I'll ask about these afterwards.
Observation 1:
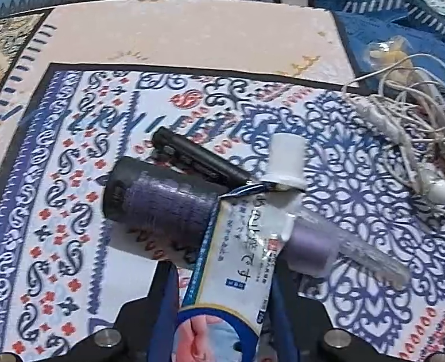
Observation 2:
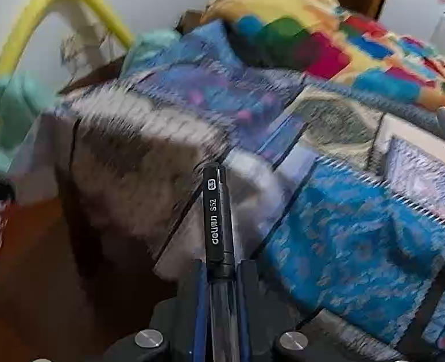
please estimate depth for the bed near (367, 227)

44.0 cm

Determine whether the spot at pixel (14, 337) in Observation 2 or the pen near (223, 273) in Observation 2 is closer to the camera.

The pen near (223, 273) in Observation 2

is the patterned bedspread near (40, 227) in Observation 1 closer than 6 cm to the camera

No

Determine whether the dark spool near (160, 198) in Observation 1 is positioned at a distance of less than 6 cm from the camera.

No

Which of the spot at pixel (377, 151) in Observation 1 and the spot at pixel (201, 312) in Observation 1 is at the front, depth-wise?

The spot at pixel (201, 312) in Observation 1

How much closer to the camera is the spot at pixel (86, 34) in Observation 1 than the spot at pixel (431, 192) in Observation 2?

30.1 cm

